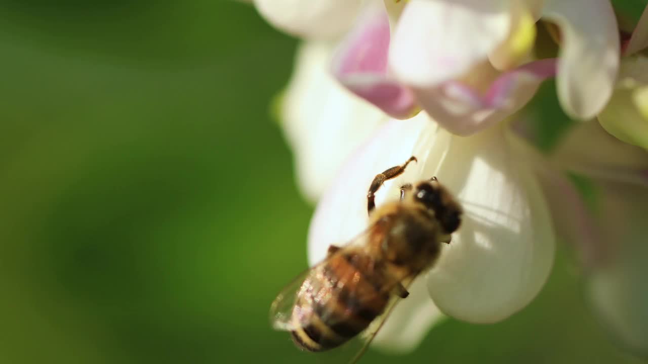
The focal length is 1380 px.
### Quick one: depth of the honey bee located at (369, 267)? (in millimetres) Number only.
79

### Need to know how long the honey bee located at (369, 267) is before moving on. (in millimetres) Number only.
12

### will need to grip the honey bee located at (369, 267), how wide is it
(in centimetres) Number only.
0.5

